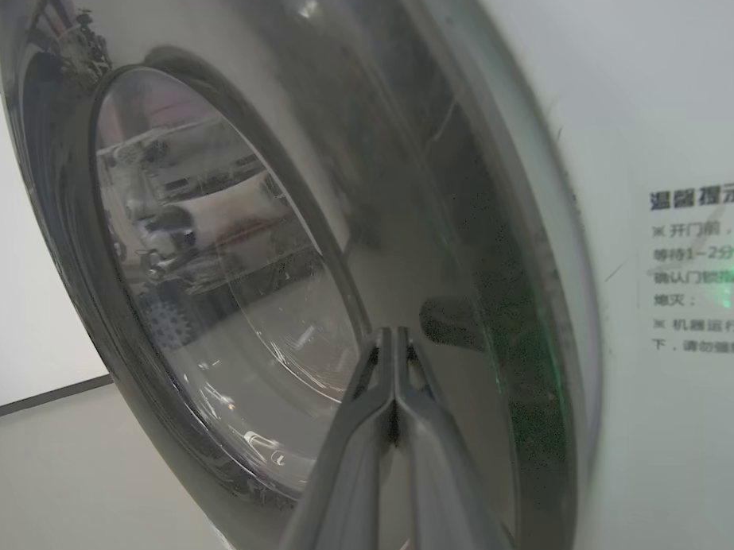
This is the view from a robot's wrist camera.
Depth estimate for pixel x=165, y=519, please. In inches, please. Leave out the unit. 30.1
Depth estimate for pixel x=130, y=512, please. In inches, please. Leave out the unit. 31.4
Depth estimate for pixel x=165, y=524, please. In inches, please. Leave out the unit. 29.5
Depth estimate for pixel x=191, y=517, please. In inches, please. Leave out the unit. 29.6
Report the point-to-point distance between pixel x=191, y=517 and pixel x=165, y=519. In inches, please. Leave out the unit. 2.5
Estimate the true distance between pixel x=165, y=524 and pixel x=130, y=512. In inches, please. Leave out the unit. 4.3
